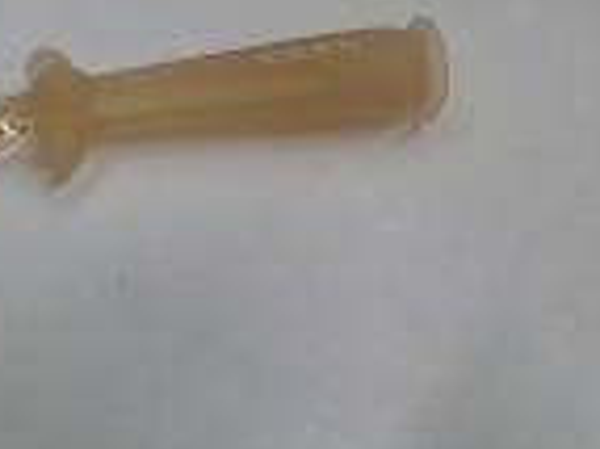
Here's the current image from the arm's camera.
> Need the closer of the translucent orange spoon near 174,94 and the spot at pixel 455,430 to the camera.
the spot at pixel 455,430
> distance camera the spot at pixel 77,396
14.0cm
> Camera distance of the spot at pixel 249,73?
18.0cm
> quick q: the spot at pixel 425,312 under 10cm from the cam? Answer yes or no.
no
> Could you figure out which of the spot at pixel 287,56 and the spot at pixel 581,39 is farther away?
the spot at pixel 581,39
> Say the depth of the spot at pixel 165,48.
19.7cm
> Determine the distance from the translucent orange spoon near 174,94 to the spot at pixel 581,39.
10.4cm
